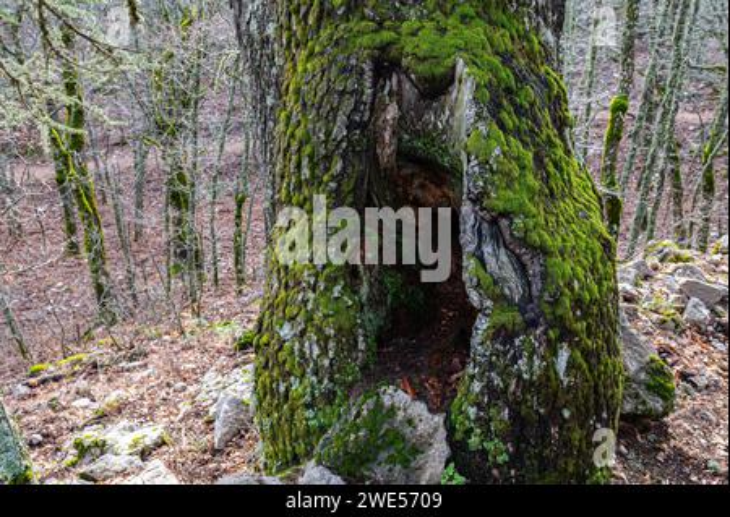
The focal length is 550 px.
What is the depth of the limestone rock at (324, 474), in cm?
268.6
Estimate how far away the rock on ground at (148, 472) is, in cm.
377.0
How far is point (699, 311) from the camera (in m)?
3.957
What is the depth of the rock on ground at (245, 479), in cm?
272.9
